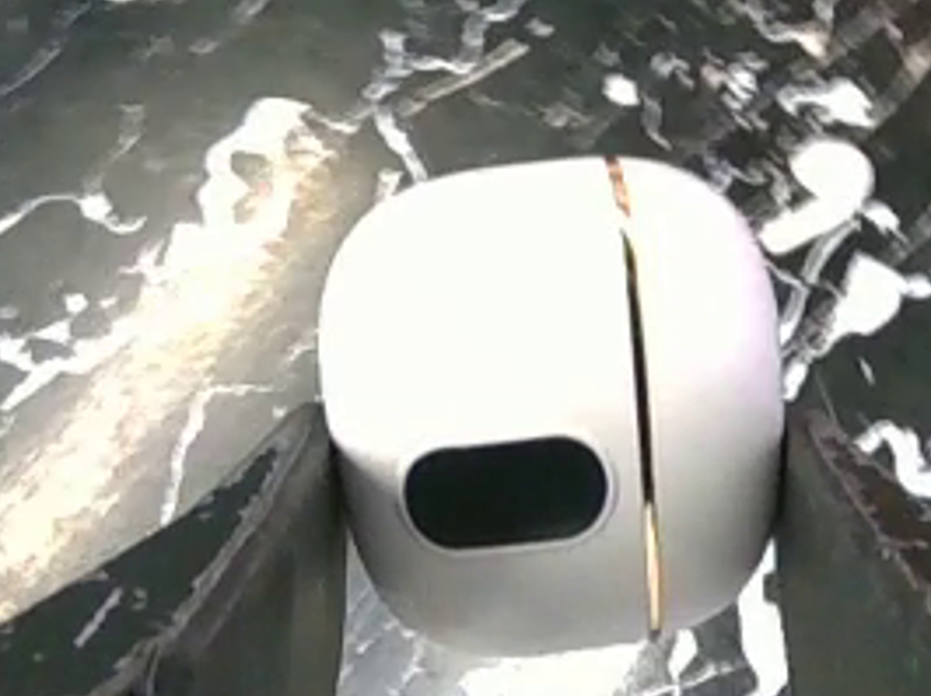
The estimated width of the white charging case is 43 millimetres.
